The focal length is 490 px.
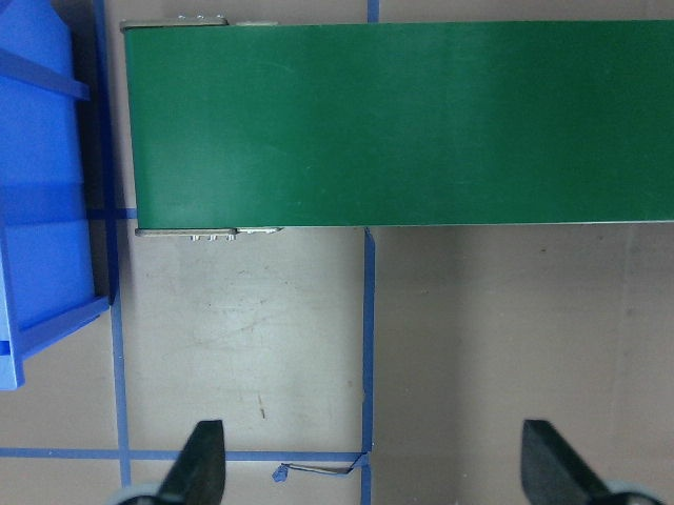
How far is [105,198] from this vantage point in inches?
17.70

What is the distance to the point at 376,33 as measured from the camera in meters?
0.364

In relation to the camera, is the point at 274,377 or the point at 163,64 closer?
the point at 163,64

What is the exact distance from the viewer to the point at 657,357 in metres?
0.468

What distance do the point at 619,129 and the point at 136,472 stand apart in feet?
1.758

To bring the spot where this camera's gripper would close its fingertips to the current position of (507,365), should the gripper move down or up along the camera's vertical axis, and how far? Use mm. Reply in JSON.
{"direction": "down", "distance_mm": 50}

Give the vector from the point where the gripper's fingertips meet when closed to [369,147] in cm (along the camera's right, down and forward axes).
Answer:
(1.0, -14.0, 21.5)

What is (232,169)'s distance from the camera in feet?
1.238

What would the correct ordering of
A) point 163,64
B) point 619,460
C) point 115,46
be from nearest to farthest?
1. point 163,64
2. point 115,46
3. point 619,460

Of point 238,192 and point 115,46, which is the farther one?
point 115,46

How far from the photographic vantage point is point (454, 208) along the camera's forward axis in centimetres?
38.0

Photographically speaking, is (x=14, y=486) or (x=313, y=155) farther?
(x=14, y=486)

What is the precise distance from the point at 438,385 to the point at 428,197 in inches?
7.78

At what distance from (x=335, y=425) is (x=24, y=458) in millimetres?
313

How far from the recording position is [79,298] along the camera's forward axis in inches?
16.90

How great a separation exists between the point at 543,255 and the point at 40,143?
0.437 m

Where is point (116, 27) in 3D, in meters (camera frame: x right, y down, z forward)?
(-0.197, -0.200, 0.428)

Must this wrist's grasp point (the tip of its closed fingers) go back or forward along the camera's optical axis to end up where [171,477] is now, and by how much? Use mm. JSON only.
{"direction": "back", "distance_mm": 47}

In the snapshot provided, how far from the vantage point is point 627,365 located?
0.469 meters

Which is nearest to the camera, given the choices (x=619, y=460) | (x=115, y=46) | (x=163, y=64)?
(x=163, y=64)

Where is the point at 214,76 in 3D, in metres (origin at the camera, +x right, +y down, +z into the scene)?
(-0.095, -0.135, 0.368)

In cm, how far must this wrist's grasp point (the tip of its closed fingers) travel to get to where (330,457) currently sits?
35.4

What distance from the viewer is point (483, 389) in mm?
474

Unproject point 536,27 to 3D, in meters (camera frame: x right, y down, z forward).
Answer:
(0.147, -0.169, 0.364)

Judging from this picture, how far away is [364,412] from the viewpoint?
1.565ft

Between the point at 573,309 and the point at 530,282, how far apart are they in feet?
0.163

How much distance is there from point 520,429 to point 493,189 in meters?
0.251
